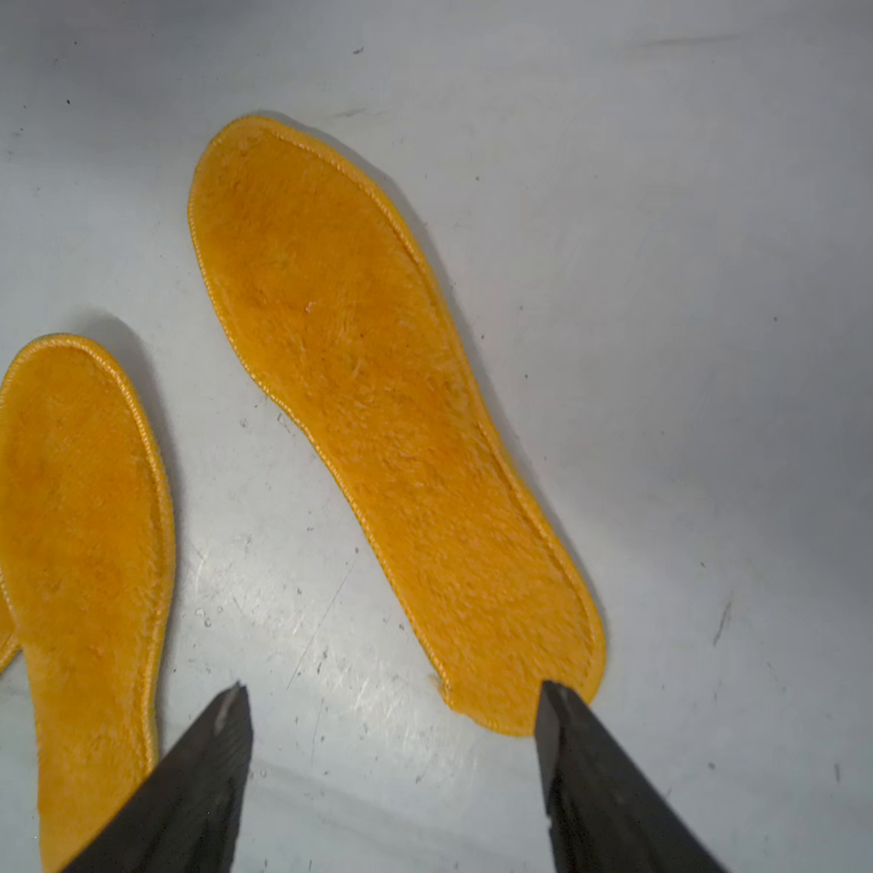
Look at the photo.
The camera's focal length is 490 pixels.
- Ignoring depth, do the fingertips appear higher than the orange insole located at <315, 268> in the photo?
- No
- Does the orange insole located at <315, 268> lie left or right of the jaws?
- Left
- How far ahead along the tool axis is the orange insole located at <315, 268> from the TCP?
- 128 mm
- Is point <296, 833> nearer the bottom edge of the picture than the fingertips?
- Yes
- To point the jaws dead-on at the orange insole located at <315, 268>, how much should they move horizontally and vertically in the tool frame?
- Left by 32 mm, up by 59 mm
